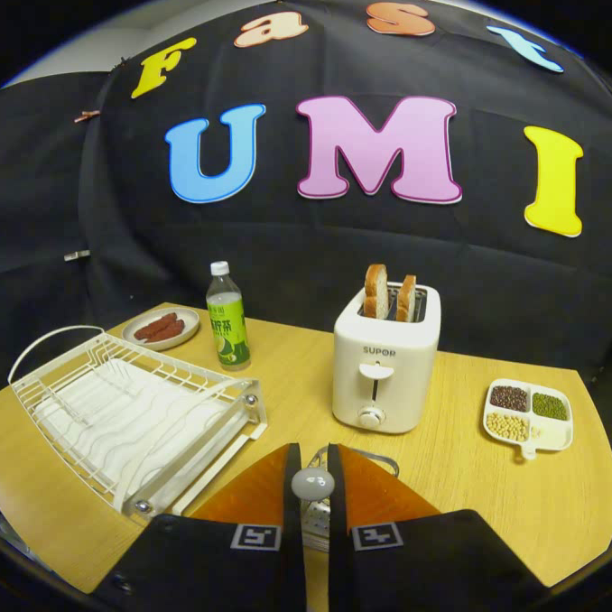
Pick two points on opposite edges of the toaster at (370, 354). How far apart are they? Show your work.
True size: about 11.3 cm
Endpoints: (334, 350), (433, 362)
Size in pixels = sqrt((433 - 334)^2 + (362 - 350)^2) = 100 px
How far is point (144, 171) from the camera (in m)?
0.673
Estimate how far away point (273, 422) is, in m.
0.394
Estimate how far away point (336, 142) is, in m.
0.517
